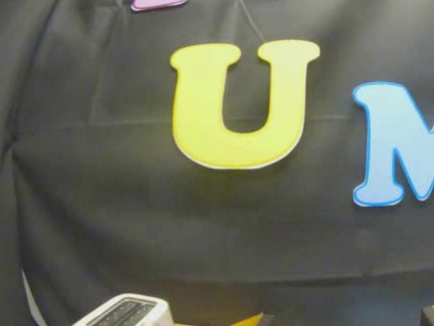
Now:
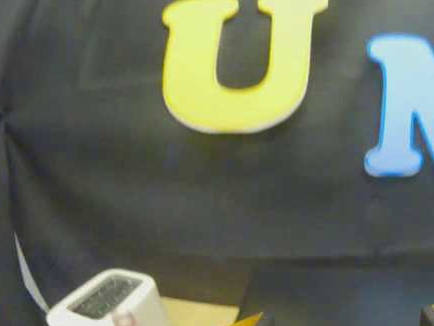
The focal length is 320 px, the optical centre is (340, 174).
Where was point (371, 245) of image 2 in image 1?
[361, 267]
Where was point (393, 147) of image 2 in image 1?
[378, 181]
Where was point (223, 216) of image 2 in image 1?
[226, 244]
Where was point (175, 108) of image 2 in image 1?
[185, 148]
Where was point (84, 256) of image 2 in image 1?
[92, 281]
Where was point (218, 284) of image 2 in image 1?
[225, 307]
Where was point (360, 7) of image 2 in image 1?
[346, 54]
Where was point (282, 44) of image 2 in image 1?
[280, 91]
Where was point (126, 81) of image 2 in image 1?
[136, 119]
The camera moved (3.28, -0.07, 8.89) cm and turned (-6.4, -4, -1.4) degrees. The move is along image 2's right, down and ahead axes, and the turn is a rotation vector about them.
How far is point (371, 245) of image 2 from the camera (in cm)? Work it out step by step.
Match in image 1: (361, 267)
Lens distortion: too large to triangulate
Estimated depth ≈ 70.6 cm
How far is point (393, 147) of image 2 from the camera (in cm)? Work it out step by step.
Match in image 1: (378, 181)
Lens distortion: small
Corrected for the turn = (378, 181) rotated by (6.4, 4, 1.4) degrees = (401, 146)
Disparity in x = 401 − 393 = 8 px, too small to triangulate
Estimated depth ≈ 66.8 cm
